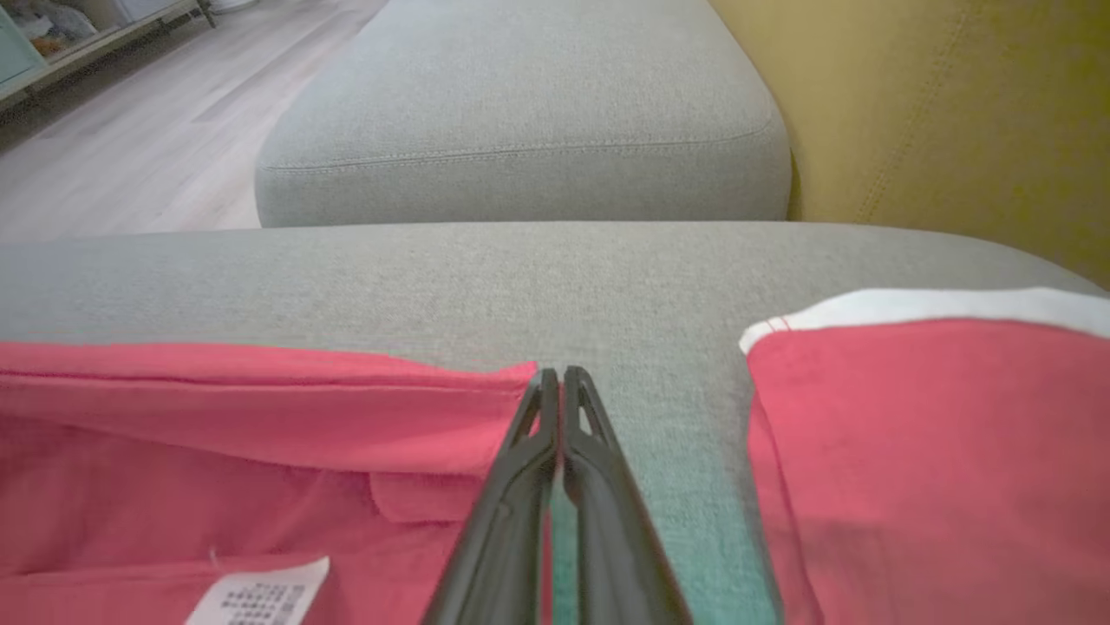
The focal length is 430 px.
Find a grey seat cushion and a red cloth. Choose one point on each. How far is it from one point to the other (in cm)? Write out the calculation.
Grey seat cushion: at (499, 109), depth ≈ 39.3 cm
Red cloth: at (275, 478), depth ≈ 13.2 cm
Gap in the image plane ≈ 26.3 cm
Depth gap = 39.3 − 13.2 = 26.1 cm
Distance = √(gap in the image plane² + depth gap²) = √(26.3² + 26.1²) = 37.1 cm
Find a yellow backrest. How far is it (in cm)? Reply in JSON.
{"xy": [942, 94], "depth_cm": 27.4}
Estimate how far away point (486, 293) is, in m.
0.209
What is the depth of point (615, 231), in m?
0.256
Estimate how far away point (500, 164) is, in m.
0.384
